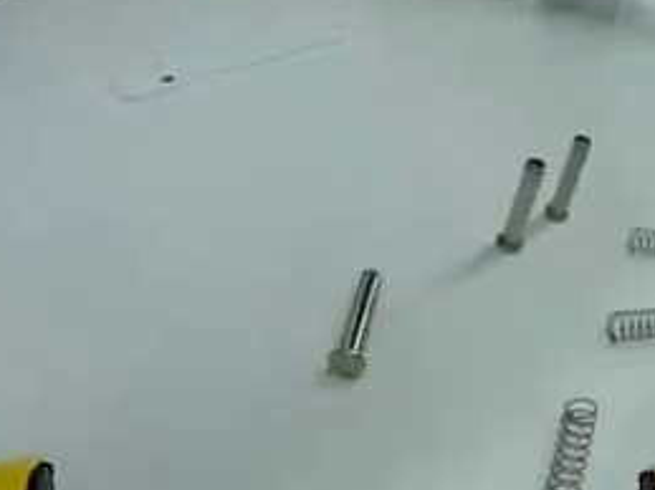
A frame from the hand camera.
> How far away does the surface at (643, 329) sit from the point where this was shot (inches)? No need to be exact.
Roughly 10 inches.
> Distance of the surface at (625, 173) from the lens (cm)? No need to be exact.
I'd say 37 centimetres.
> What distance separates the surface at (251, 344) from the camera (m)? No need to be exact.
Around 0.25 metres.
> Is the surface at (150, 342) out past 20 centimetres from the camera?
Yes
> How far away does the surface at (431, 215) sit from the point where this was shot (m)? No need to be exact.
0.32 metres from the camera.
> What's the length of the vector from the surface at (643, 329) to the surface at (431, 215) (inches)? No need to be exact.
Looks like 6 inches.
